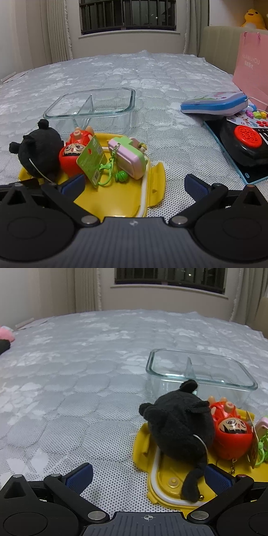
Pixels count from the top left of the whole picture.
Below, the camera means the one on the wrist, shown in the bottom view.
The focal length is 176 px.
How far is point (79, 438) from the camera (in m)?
0.22
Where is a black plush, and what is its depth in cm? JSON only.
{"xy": [179, 429], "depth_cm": 15.6}
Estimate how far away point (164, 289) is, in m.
1.65
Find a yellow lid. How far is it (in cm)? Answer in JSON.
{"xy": [169, 485], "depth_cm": 17.5}
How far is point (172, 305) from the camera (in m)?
1.77
